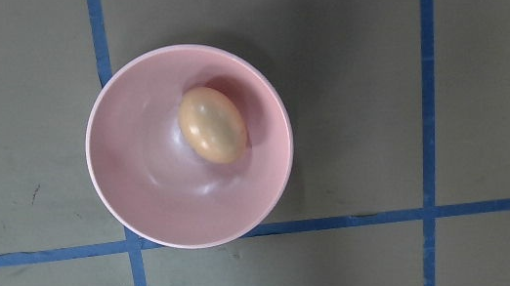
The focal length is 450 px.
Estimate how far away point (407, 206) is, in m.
0.364
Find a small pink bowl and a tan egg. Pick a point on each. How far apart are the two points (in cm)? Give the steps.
Small pink bowl: at (183, 201), depth ~ 33.8 cm
Tan egg: at (213, 128), depth ~ 31.0 cm
Gap across the image ~ 5.8 cm
Depth gap = 33.8 - 31.0 = 2.8 cm
Distance = sqrt(gap across the image**2 + depth gap**2) = sqrt(5.8**2 + 2.8**2) = 6.4 cm
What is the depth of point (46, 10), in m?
0.328
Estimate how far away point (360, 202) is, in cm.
36.3
